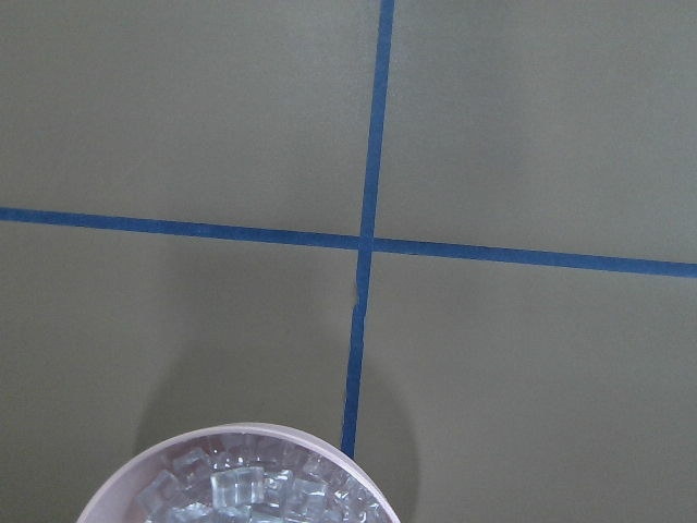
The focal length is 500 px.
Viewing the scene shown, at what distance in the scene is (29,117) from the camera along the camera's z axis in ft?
1.261

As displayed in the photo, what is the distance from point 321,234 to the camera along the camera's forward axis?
371 millimetres

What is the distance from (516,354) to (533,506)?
0.352 ft

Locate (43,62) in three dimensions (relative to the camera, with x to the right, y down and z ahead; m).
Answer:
(-0.236, -0.152, 0.386)

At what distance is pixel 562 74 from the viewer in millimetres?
368

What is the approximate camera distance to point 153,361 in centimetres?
37.2

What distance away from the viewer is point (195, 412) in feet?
1.208

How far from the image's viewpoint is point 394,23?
37.5 cm

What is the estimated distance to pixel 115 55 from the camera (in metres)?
0.384

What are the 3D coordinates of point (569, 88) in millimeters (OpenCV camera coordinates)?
(160, -125, 367)

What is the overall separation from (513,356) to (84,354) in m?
0.315

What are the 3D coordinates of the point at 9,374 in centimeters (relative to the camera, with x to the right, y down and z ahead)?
(-25.5, 8.6, 37.6)

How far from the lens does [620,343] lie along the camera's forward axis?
35.8cm

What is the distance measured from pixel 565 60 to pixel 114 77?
337 millimetres

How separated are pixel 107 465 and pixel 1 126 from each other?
0.883 ft

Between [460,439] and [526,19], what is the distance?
12.23 inches

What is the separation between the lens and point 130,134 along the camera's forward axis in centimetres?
38.0

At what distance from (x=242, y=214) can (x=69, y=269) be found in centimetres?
13.7
